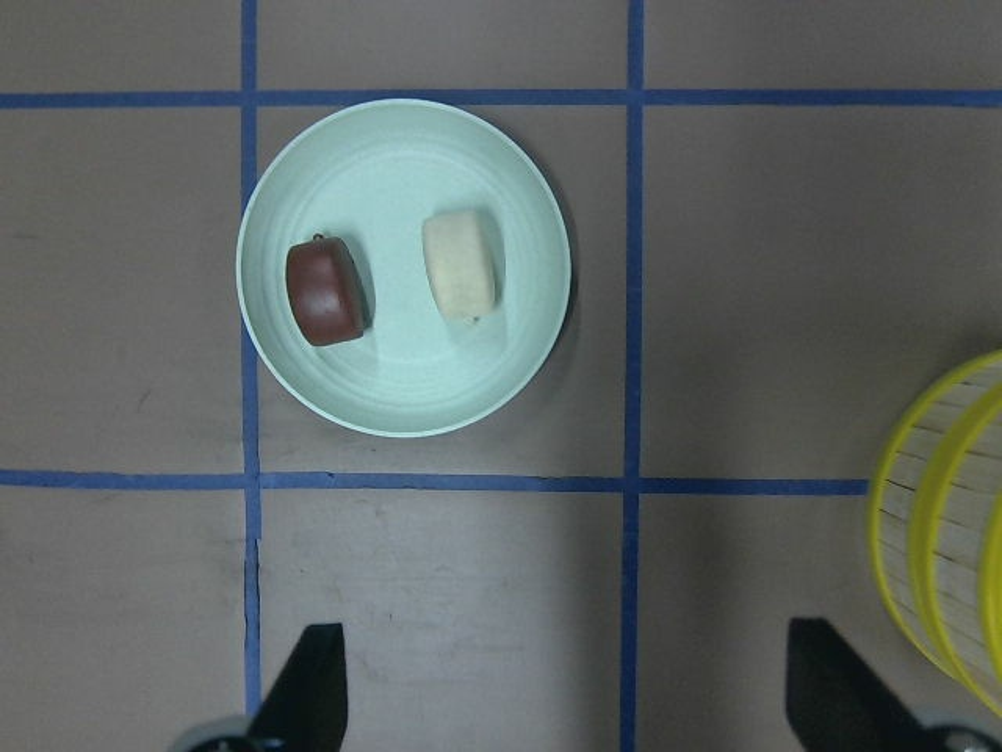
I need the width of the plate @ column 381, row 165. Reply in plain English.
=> 19.9 cm
